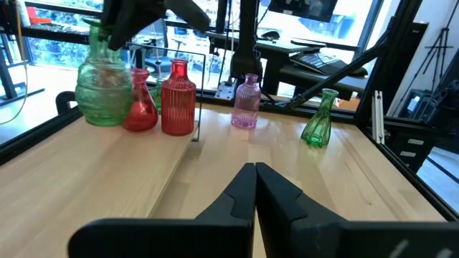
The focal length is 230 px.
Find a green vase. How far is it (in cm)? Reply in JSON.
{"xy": [318, 129], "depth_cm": 53.3}
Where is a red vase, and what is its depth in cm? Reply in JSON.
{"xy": [177, 86], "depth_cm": 37.8}
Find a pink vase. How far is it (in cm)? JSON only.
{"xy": [244, 114], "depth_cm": 56.1}
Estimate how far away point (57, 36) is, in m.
1.660
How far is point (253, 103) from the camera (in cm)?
55.1
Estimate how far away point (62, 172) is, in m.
0.292
